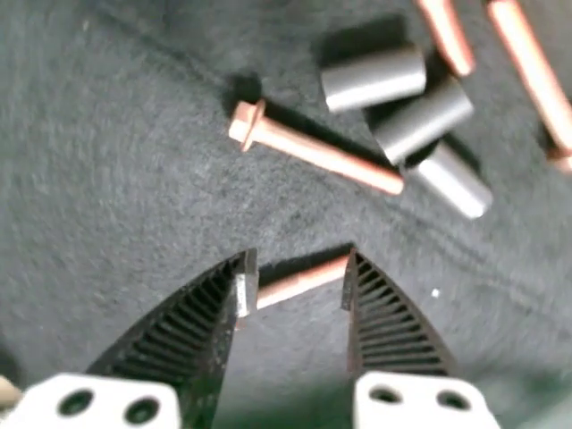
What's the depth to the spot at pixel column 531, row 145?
about 6.2 inches
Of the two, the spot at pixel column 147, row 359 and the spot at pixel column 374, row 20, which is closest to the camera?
the spot at pixel column 147, row 359
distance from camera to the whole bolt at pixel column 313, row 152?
about 6.0 inches
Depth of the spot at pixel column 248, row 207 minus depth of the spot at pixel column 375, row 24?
about 1.2 inches
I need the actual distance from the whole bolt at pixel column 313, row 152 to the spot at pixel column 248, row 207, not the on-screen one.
about 1.5 inches
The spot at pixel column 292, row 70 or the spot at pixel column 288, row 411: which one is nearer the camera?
the spot at pixel column 292, row 70
